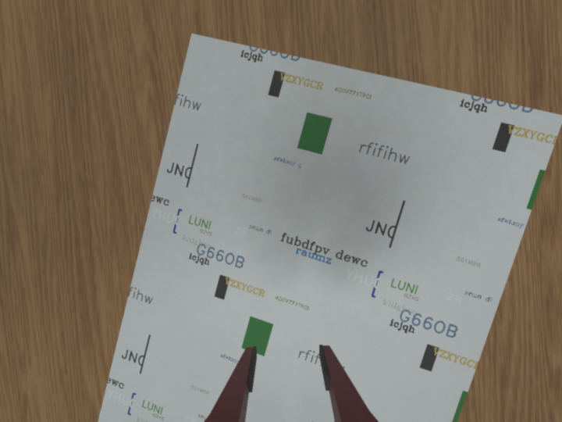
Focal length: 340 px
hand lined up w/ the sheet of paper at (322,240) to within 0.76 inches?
no
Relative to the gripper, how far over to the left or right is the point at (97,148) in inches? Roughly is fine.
5 inches left
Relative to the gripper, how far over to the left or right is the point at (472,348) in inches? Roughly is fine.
4 inches right
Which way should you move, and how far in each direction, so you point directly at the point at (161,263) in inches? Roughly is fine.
3 inches left / 1 inch up
